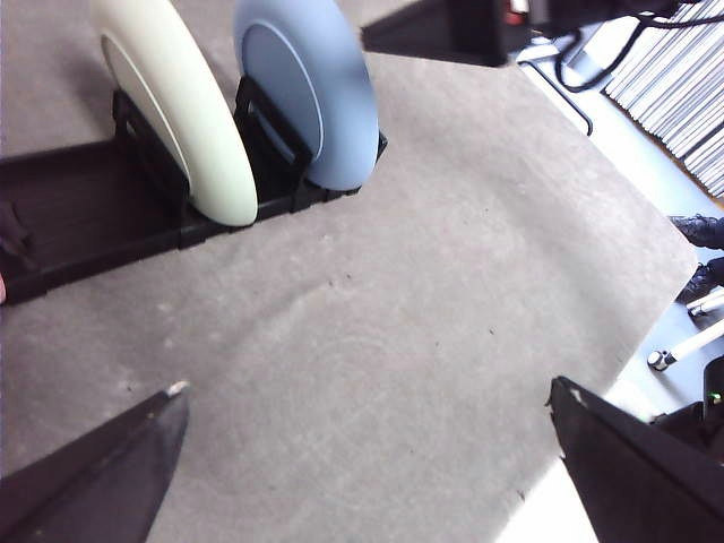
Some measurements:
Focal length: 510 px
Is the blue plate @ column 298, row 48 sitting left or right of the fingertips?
left
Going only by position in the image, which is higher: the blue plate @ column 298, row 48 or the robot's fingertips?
the blue plate @ column 298, row 48
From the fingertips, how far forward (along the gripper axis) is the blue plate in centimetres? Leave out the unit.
31.2
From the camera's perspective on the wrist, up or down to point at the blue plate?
up
